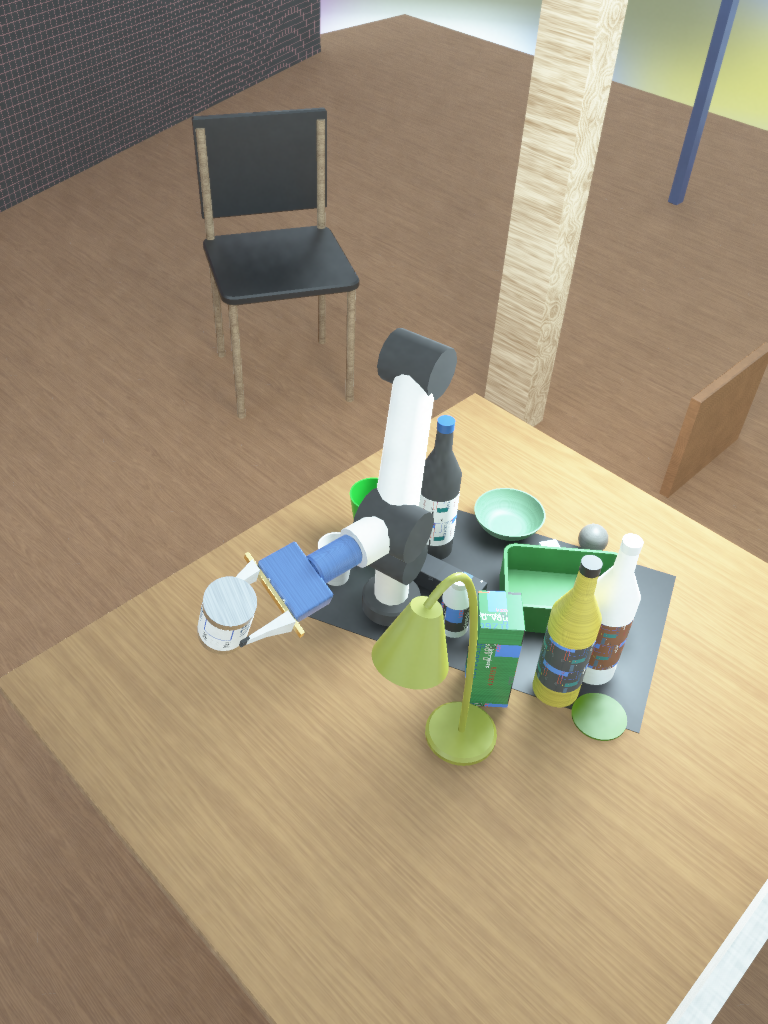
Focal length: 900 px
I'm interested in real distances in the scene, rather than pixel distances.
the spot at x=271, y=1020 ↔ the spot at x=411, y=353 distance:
0.87 m.
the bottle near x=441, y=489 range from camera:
1.56 m.
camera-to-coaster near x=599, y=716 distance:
1.44 m.
